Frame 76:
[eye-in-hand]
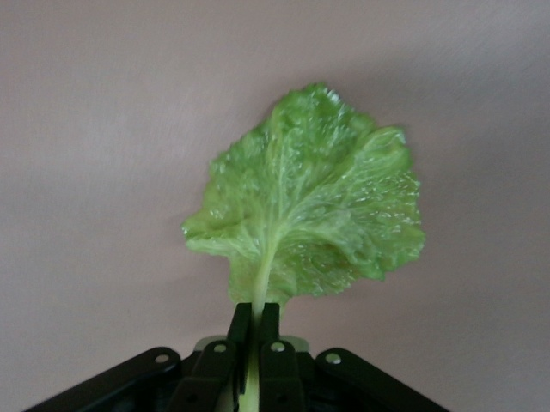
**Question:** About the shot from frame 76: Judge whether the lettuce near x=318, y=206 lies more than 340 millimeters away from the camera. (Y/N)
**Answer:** N.

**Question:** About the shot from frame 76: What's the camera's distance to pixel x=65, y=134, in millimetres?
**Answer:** 197

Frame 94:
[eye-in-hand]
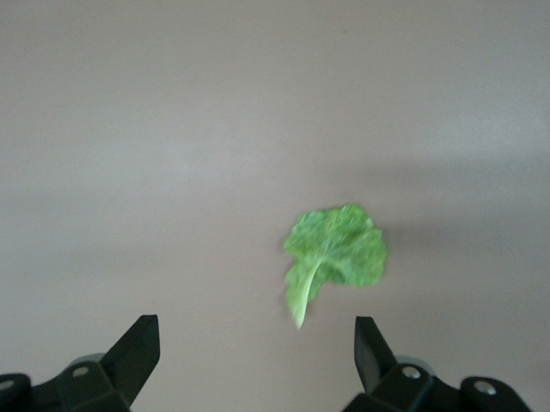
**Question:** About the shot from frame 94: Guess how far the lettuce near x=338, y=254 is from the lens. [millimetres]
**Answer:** 434

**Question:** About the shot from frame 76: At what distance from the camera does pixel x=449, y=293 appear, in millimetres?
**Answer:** 215

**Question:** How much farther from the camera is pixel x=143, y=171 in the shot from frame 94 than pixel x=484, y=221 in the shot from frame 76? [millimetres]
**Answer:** 256

